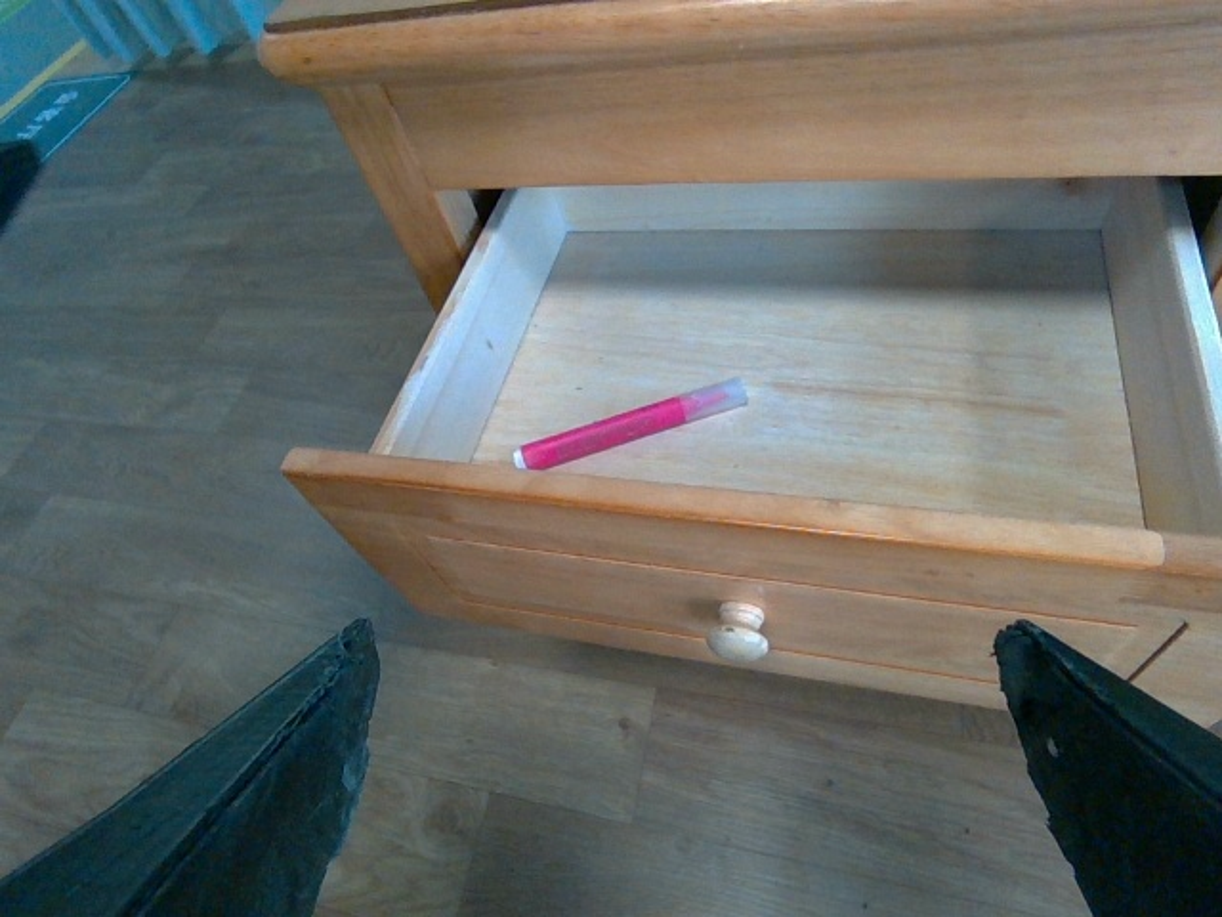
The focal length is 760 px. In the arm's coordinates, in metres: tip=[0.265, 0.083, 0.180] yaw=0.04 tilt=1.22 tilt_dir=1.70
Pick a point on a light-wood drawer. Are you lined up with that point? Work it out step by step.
Light-wood drawer: pixel (575, 581)
Where the gripper would land if it went straight down: below the picture
Gap right in the picture ≈ -0.067 m
Gap up in the picture ≈ 0.123 m
Picture right, in the arm's axes = (cos(yaw), sin(yaw)) = (cos(0.04), sin(0.04)) = (0.999, 0.040)
Picture up, in the arm's axes = (-sin(yaw), cos(yaw)) = (-0.040, 0.999)
Move = gap right × picture right + gap up × picture up = -0.067 × (0.999, 0.040) + 0.123 × (-0.040, 0.999) = (-0.072, 0.120) m
Target = tip + move = (0.265, 0.083) + (-0.072, 0.120) = (0.193, 0.203) m
Distance to move = √((-0.072)² + 0.120²) = 0.140 m
Lined up (within 0.02 m)? 0.140 ≥ 0.02, so no
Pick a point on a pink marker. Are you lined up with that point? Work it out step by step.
Pink marker: pixel (631, 426)
Where the gripper would land if it went straight down: below the picture
Gap right in the picture ≈ -0.047 m
Gap up in the picture ≈ 0.230 m
Picture right, in the arm's axes = (cos(yaw), sin(yaw)) = (cos(0.04), sin(0.04)) = (0.999, 0.040)
Picture up, in the arm's axes = (-sin(yaw), cos(yaw)) = (-0.040, 0.999)
Move = gap right × picture right + gap up × picture up = -0.047 × (0.999, 0.040) + 0.230 × (-0.040, 0.999) = (-0.056, 0.228) m
Target = tip + move = (0.265, 0.083) + (-0.056, 0.228) = (0.209, 0.311) m
Distance to move = √((-0.056)² + 0.228²) = 0.235 m
Lined up (within 0.02 m)? 0.235 ≥ 0.02, so no
